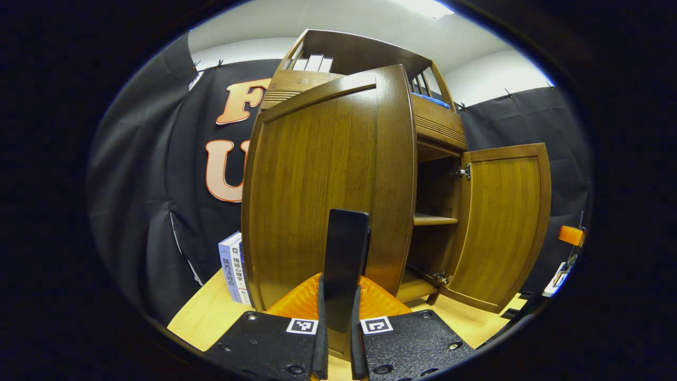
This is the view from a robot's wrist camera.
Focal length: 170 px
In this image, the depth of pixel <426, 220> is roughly 15.2 inches.
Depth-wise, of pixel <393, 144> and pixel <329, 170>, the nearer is pixel <393, 144>.
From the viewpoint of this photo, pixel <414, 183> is 4.5 inches away.
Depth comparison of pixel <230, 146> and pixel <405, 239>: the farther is pixel <230, 146>.
